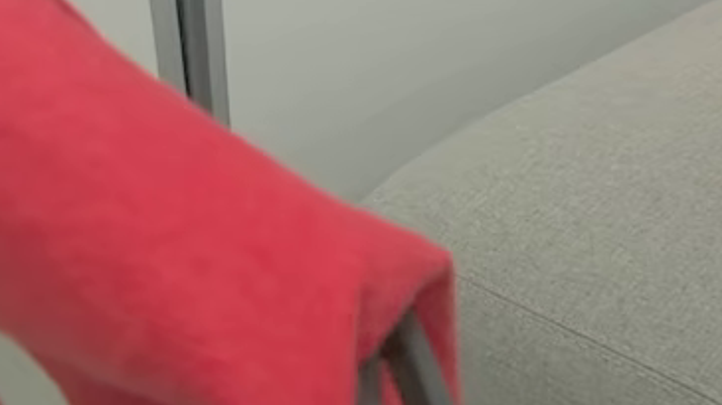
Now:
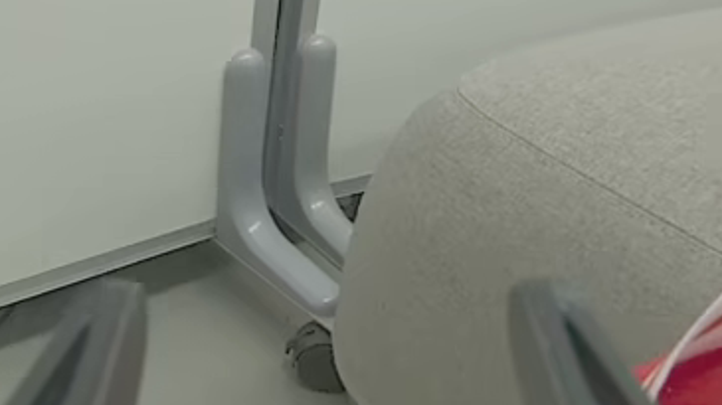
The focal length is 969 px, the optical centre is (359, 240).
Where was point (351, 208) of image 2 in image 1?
hidden
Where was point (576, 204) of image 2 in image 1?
[497, 325]
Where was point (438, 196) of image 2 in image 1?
hidden
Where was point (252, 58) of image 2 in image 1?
hidden
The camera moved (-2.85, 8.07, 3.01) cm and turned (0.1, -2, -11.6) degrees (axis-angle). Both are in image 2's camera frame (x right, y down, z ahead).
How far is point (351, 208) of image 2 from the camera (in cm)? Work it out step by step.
In image 1: hidden, so can't triangulate
Depth by eye ≈ 101.0 cm
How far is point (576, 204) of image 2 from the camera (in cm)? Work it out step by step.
In image 1: (497, 325)
Lens distortion: small
Corrected for the turn = (497, 325) rotated by (-0.1, 2, 11.6) degrees = (511, 357)
Shift in y = 357 − 204 = 153 px
Pixels from centre = 357 − 240 = 117 px
Depth = (focal length × move down − pixels from centre × move ahead) ÷ shift = (969 × 8.07 − 117 × 3.01) ÷ 153 = (7819.83 − 352.17) ÷ 153 = 7467.66 ÷ 153 = 48.8 cm
